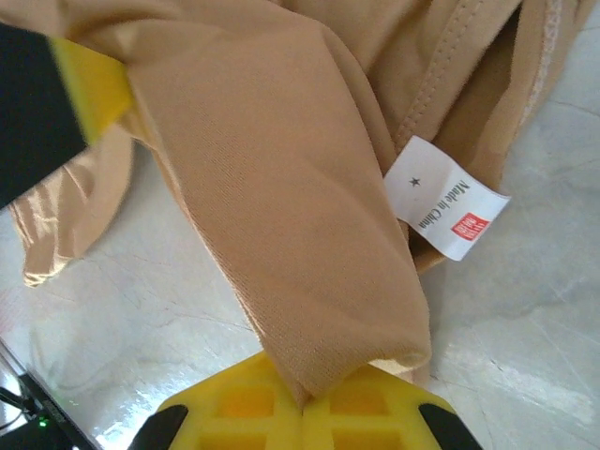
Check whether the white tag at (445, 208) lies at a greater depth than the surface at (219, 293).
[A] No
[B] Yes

A

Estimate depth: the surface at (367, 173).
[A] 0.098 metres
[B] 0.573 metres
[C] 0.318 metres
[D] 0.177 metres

A

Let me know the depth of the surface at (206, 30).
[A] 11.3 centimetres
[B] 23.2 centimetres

A

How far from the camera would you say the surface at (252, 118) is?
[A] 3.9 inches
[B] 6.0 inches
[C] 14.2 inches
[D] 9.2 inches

A

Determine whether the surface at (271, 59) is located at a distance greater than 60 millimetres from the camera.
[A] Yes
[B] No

A

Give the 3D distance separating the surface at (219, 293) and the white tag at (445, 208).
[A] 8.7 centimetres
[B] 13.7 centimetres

B

